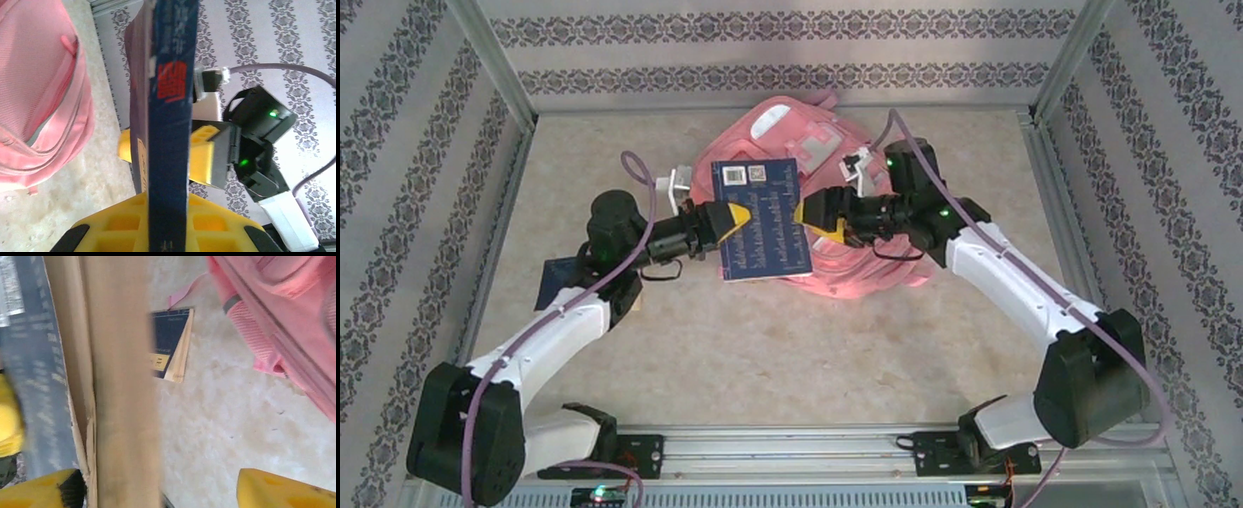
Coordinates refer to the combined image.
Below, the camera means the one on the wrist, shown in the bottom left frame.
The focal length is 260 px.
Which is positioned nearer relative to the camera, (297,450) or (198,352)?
(297,450)

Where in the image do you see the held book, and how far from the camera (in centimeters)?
(172, 348), 46.8 centimeters

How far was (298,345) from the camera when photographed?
19.8cm

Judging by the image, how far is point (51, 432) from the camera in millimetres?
118

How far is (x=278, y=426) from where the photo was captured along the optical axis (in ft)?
1.006

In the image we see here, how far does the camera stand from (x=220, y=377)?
0.390 metres

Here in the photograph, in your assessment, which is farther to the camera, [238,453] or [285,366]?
[238,453]

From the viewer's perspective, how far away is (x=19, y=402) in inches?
5.51

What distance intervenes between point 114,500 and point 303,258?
18.1 centimetres

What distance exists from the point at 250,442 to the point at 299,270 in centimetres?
22.3

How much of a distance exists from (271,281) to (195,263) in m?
0.304

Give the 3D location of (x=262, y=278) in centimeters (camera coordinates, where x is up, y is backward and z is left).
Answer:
(7.9, -19.9, -7.1)

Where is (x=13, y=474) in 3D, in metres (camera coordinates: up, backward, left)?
(-0.111, -0.301, 0.185)

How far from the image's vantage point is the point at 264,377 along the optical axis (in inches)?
12.83

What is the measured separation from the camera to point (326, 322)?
0.168 meters

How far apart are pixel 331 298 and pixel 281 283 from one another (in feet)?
0.117

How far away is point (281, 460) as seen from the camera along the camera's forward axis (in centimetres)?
30.0

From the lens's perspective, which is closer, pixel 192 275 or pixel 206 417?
pixel 206 417
